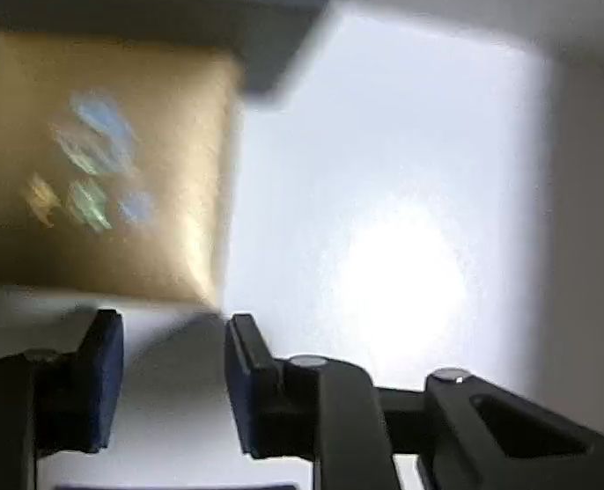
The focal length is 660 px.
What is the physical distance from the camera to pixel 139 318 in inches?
7.61

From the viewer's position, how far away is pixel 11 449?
7.0 cm

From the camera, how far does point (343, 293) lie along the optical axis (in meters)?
0.211

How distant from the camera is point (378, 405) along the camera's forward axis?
90mm

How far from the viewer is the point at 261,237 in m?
0.204

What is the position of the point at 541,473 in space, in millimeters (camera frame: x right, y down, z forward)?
(28, 26, 69)

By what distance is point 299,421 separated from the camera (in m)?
0.100

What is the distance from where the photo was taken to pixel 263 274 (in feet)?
0.670

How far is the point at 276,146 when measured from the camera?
0.206m

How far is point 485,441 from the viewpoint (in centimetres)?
7.8

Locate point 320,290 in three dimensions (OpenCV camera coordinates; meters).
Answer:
(0.006, 0.014, 0.209)

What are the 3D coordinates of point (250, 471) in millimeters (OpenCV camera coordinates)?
(-14, 71, 200)
